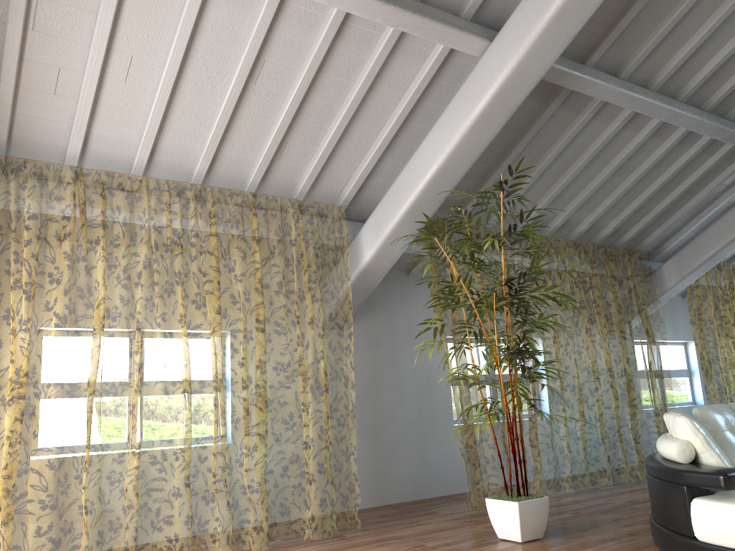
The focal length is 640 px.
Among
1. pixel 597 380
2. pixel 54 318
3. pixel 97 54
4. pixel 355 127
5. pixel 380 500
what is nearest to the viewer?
pixel 97 54

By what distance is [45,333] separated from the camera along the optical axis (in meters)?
11.0

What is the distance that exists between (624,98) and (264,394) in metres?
11.7

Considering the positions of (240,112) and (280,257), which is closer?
(240,112)

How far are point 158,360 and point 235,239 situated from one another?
2410 mm

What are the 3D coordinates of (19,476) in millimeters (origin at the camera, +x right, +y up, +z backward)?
(-5775, -3343, -10570)

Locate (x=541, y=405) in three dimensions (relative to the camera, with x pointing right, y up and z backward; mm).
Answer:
(2725, -2040, -9966)

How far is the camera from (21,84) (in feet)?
12.4

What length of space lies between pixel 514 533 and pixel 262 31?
3551 mm

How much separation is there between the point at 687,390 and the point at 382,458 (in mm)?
5642

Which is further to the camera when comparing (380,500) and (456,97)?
(380,500)

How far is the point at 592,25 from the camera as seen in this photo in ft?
15.5

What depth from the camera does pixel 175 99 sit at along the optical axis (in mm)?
4172

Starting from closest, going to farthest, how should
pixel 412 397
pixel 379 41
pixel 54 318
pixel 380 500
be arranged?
pixel 379 41 < pixel 380 500 < pixel 412 397 < pixel 54 318

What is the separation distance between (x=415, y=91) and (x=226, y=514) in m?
7.66

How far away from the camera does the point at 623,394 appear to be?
10.8 metres

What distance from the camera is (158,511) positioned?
10.2m

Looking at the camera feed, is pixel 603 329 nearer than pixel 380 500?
No

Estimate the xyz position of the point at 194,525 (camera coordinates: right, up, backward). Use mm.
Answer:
(-2664, -3845, -9783)

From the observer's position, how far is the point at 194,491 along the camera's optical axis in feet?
33.1

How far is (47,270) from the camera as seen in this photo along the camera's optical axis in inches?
434

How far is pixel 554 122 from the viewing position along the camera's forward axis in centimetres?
548

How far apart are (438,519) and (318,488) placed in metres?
4.64
